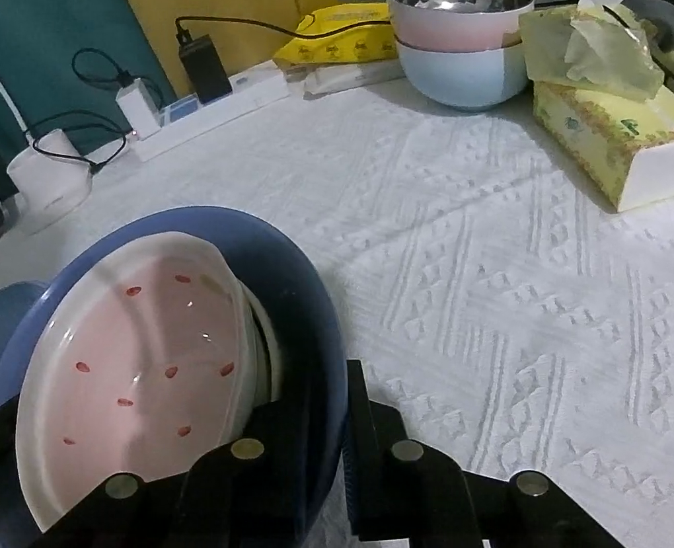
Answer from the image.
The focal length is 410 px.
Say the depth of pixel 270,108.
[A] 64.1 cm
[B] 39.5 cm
B
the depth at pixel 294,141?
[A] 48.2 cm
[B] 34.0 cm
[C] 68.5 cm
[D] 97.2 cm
B
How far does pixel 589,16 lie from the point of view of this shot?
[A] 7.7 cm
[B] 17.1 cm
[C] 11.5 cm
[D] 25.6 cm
B
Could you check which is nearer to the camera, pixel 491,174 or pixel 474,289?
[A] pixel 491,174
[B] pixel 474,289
B
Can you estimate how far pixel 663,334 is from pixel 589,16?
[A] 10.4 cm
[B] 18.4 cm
B
